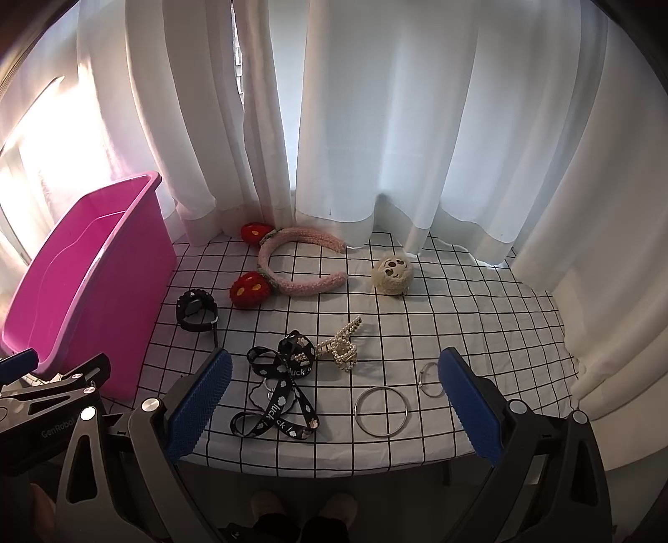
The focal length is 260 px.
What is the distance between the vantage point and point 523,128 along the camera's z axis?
0.271 m

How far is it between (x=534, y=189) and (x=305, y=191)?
404 millimetres

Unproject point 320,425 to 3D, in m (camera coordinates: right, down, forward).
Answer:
(-0.020, 0.178, 0.289)

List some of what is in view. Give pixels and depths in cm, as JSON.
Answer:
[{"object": "black printed lanyard", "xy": [280, 393], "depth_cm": 30.3}]

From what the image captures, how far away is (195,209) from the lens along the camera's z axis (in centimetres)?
40.8

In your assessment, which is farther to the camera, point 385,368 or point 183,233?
point 183,233

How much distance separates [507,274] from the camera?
47.0 centimetres

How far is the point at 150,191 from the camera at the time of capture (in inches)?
11.24

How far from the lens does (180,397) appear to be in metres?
0.069

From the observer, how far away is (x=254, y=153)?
0.353 metres

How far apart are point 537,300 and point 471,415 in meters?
0.527

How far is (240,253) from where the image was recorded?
1.505ft

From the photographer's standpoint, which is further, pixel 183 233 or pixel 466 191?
pixel 183 233

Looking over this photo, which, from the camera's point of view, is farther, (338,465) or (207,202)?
(207,202)

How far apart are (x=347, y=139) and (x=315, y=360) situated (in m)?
0.305

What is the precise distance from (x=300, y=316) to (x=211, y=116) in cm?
34.5

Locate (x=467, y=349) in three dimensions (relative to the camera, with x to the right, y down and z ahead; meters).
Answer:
(0.209, 0.103, 0.362)

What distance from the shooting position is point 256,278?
38.0 cm
